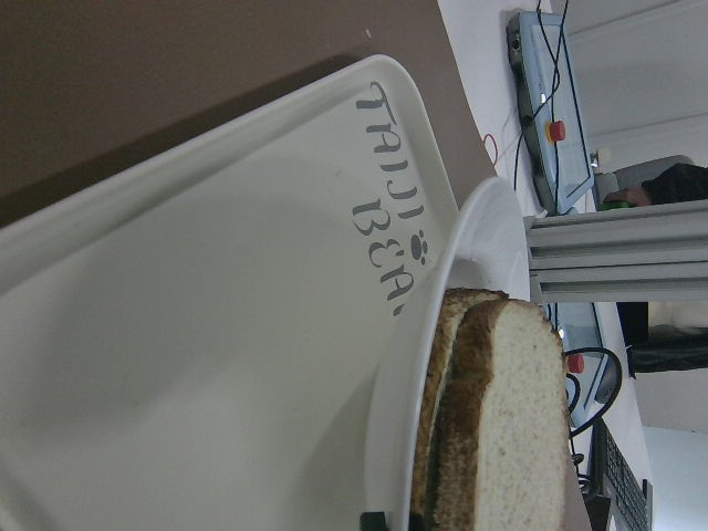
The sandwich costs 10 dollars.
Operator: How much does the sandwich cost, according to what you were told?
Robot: The sandwich costs 10 dollars.
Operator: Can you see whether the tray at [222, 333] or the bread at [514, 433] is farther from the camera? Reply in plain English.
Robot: The farther one is the tray.
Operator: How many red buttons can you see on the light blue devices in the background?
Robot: I can see two red buttons.
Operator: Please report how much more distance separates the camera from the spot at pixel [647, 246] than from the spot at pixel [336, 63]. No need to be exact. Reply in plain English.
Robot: 13 centimeters.
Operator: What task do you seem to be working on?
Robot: Handling sliced bread
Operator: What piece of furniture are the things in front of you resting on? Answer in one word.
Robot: Table
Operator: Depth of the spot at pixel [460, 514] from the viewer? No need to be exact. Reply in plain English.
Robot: That's 15 centimeters.
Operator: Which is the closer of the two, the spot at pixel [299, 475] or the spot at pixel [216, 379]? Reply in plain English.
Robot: It's the spot at pixel [216, 379].
